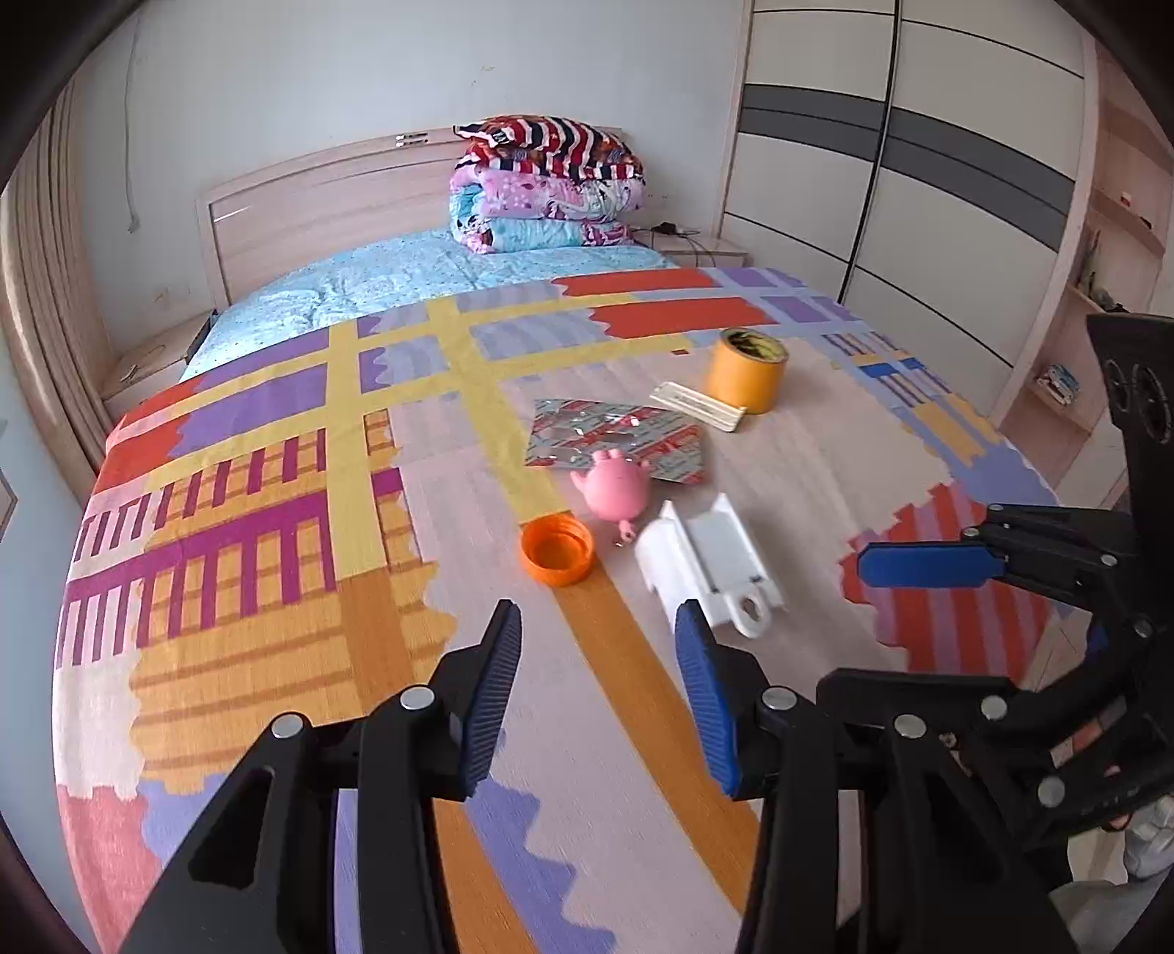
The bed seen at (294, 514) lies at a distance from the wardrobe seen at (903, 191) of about 203.6 centimetres.
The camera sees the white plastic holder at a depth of 17.1 centimetres.
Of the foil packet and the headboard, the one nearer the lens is the foil packet.
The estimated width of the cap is 3.2 centimetres.
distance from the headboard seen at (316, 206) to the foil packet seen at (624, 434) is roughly 179.9 centimetres
